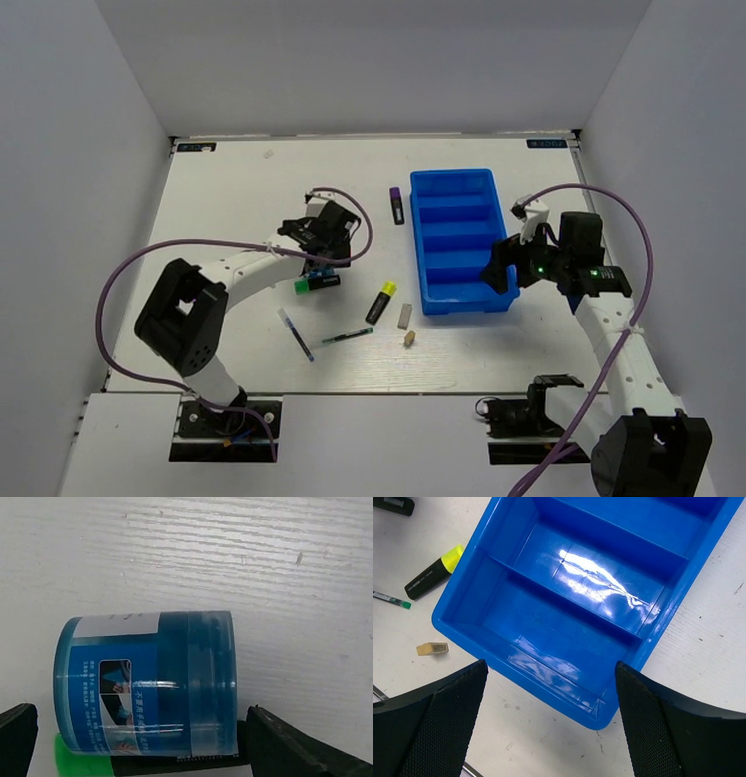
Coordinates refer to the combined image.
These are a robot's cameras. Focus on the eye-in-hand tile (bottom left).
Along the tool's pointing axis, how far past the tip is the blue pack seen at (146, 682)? approximately 0.2 inches
